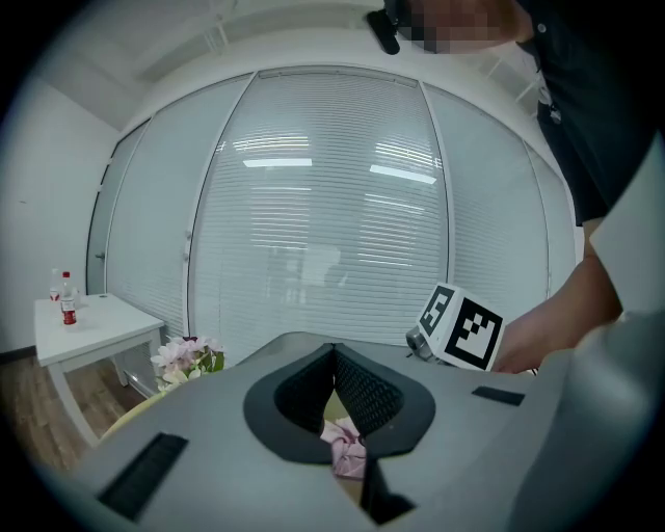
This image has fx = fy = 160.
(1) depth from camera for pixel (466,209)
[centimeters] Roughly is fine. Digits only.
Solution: 57
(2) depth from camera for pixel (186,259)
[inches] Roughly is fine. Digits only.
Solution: 21
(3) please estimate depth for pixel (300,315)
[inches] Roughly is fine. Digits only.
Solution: 22
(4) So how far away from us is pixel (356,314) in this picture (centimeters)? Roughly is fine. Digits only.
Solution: 56
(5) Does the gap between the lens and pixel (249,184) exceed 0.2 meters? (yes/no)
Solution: Yes
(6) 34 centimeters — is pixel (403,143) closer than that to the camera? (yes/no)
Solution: No
